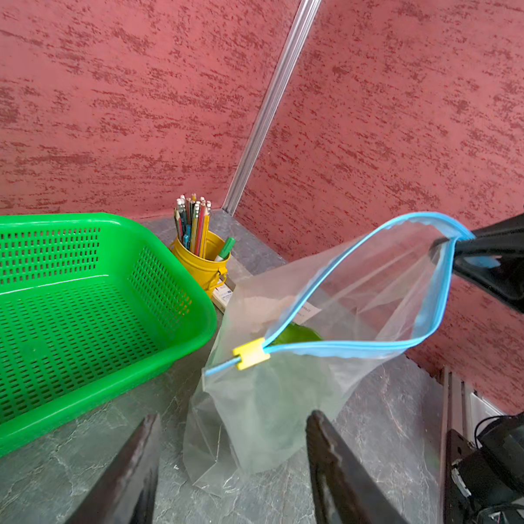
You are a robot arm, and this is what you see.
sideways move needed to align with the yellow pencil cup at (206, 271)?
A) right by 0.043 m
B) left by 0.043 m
B
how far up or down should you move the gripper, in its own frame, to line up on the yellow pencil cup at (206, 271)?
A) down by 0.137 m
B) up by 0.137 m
A
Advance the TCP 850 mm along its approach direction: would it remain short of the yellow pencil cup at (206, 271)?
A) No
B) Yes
A
